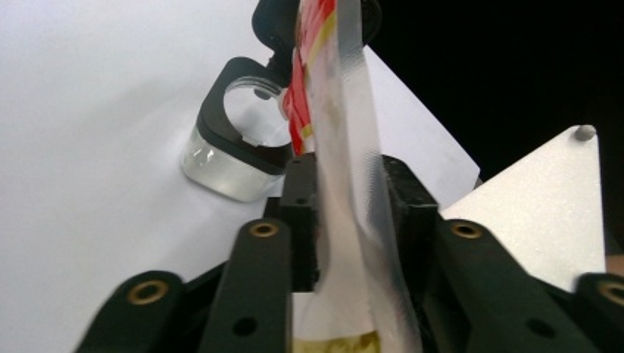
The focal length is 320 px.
At what distance from the camera does the spot at pixel (31, 88) appear? (in cm)
22.7 centimetres.
Work out how far the spot at pixel (178, 53) is from the camera's viewpoint. (in cm)
30.0 centimetres.
what's the gap in depth from the spot at pixel (370, 261) to the spot at pixel (189, 233)
(in cm)
16.6 centimetres.
